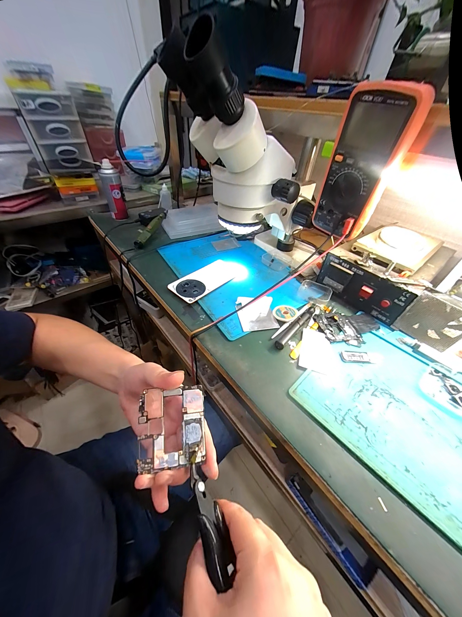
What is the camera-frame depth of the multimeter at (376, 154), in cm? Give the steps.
Edge pixels: (400, 81), (330, 235)
Physical size across the line of sight ≈ 24.4 cm
Size in pixels = √((400 − 330)² + (235 − 81)²) = 169 px
Focal length ≈ 210 px
Distance from the camera = focal length × physical size / size in pixels = 210 × 24.4 / 169 = 30.3 cm
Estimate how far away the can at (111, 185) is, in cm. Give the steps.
Edge pixels: (105, 158), (120, 220)
Physical size across the line of sight ≈ 18.6 cm
Size in pixels = √((120 − 105)² + (220 − 158)²) = 64 px
Distance from the camera = focal length × physical size / size in pixels = 210 × 18.6 / 64 = 61.0 cm
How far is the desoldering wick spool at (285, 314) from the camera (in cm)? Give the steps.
Edge pixels: (272, 312), (298, 312)
Physical size across the line of sight ≈ 4.9 cm
Size in pixels = 298 − 272 = 26 px
Distance from the camera = focal length × physical size / size in pixels = 210 × 4.9 / 26 = 39.6 cm
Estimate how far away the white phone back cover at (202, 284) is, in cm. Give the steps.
Edge pixels: (176, 295), (236, 266)
Physical size across the line of sight ≈ 14.7 cm
Size in pixels = √((236 − 176)² + (295 − 266)²) = 67 px
Distance from the camera = focal length × physical size / size in pixels = 210 × 14.7 / 67 = 46.1 cm
